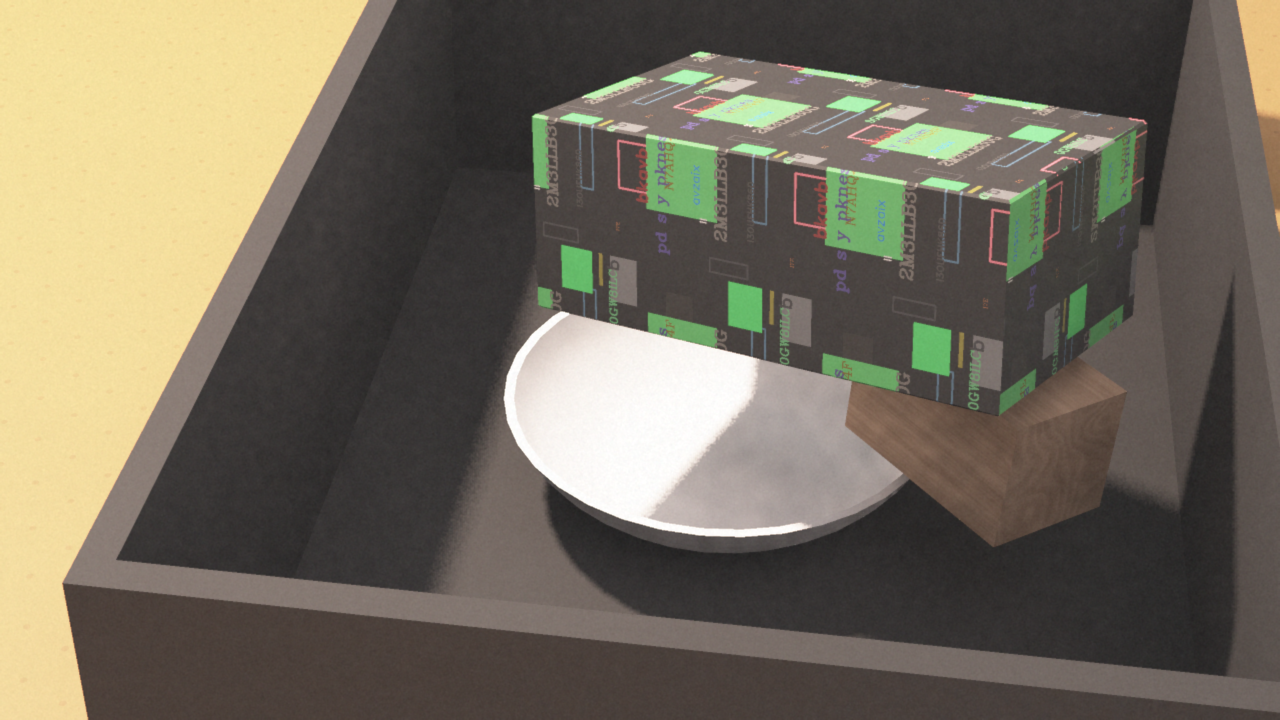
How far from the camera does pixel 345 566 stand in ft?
2.286

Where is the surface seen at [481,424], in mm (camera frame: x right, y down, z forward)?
(-55, 22, 757)

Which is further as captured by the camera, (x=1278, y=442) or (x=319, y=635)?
(x=1278, y=442)

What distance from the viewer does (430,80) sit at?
0.828 meters

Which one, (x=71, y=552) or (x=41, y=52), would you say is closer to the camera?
(x=71, y=552)

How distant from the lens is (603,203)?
2.156 feet

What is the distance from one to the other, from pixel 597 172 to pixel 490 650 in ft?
0.632

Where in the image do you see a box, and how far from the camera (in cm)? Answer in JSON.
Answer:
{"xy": [842, 224], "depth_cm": 61.0}

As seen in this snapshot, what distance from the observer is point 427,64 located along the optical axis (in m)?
0.820

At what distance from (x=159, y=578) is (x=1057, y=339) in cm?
26.2

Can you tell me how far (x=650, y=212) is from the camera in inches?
25.52

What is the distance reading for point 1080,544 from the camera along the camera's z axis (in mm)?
711

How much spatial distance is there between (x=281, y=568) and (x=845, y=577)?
0.177m

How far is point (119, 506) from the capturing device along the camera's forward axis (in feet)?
1.765

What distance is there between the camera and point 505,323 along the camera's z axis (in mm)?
807

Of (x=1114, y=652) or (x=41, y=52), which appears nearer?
(x=1114, y=652)

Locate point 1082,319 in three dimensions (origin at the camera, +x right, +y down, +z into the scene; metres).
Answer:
(0.129, -0.012, 0.637)

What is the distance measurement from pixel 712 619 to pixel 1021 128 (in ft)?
0.582
